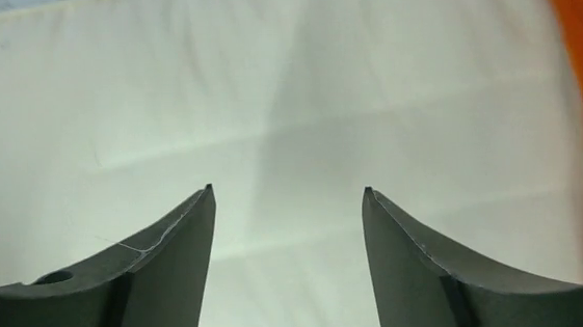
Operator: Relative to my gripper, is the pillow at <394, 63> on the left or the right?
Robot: The answer is right.
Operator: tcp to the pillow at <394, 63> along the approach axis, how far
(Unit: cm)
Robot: That'd be 9.9 cm.
